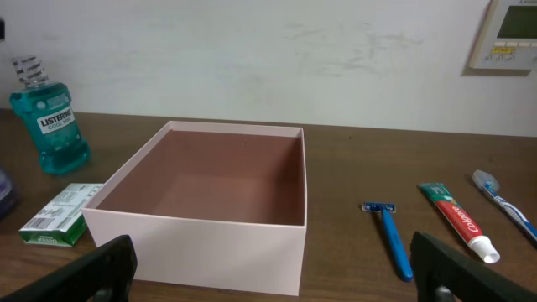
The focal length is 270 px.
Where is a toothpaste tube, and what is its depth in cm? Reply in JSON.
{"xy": [435, 191], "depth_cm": 39.1}
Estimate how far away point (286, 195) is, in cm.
39.5
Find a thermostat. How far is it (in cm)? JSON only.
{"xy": [506, 46], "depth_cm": 49.5}
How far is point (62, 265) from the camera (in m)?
0.287
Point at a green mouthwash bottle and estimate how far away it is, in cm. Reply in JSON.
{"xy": [39, 101], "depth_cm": 38.5}
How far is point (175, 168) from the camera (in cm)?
41.6
